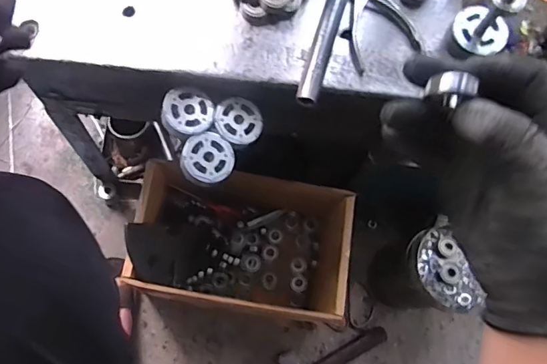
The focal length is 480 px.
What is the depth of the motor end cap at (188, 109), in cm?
49.2
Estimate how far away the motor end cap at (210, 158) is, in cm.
48.9
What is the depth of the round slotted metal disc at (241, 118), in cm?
50.4
